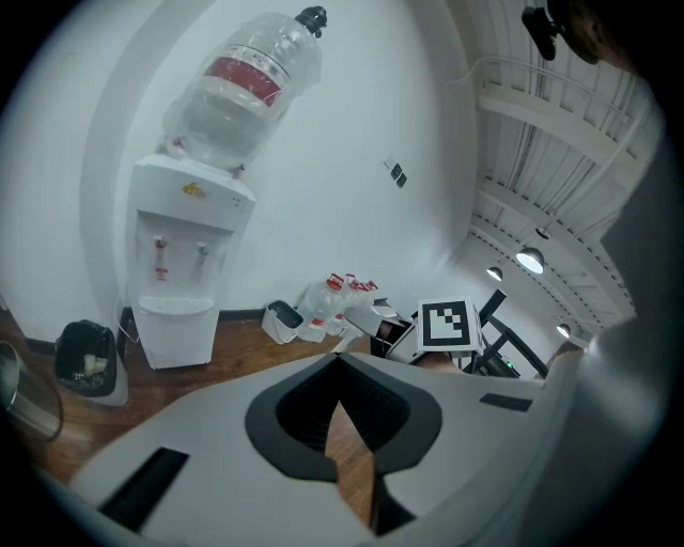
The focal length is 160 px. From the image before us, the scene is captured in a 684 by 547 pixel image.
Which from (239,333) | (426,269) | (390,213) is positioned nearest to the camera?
(239,333)

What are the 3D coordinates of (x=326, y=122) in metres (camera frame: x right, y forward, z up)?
(-0.053, 0.570, 0.648)

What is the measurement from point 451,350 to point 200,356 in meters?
0.91

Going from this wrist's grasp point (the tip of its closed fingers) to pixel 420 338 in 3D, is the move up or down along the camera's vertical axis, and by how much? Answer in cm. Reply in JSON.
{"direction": "down", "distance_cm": 2.7}

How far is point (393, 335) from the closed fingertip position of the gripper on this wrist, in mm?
120

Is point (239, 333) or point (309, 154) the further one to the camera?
point (239, 333)

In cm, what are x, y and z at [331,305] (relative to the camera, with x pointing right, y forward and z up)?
(-4.6, 110.6, -26.3)

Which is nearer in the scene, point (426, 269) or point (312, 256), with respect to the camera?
point (312, 256)

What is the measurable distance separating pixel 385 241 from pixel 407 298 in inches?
106.94

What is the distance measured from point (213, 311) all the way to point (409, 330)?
0.61m

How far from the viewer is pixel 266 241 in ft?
2.54

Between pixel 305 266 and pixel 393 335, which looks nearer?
pixel 393 335

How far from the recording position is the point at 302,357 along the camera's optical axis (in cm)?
101.1

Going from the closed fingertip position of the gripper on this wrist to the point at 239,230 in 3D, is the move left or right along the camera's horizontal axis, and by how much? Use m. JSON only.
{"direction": "left", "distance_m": 0.277}

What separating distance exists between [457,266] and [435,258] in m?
2.25

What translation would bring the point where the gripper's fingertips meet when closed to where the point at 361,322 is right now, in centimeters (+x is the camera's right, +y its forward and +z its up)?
(2.9, 13.3, -3.2)

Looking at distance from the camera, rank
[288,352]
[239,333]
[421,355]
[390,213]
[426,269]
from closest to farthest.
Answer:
[421,355] → [239,333] → [288,352] → [390,213] → [426,269]

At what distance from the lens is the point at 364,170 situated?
863mm

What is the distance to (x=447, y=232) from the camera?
2.73m

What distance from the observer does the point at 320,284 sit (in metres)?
1.14

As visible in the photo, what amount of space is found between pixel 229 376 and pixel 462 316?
986mm

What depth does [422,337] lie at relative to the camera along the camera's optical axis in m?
0.16

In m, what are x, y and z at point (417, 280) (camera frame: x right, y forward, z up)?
(1.712, 3.274, -0.281)

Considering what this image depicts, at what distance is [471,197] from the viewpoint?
2541 mm

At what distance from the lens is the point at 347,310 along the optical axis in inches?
10.77

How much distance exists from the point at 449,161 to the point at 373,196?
47.71 inches

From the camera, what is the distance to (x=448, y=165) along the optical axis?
1.38 meters
